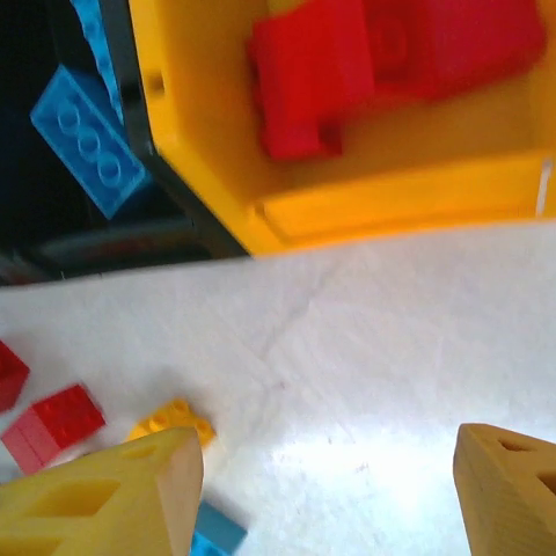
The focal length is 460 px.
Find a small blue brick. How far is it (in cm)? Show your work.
Position in the image: (73, 116)
Endpoints: (50, 83), (135, 193)
Span in the image = √((135 − 50)² + (193 − 83)²) = 139 px
Physical span ≈ 6.6 cm
Distance = focal length × physical span / span in the image = 460 × 6.6 / 139 = 21.8 cm
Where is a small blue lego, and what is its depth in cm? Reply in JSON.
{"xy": [217, 535], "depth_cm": 23.9}
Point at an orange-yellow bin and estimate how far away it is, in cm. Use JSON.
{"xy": [484, 147], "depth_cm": 17.4}
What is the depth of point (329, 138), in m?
0.172
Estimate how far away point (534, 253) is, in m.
0.175
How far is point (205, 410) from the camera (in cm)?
24.4
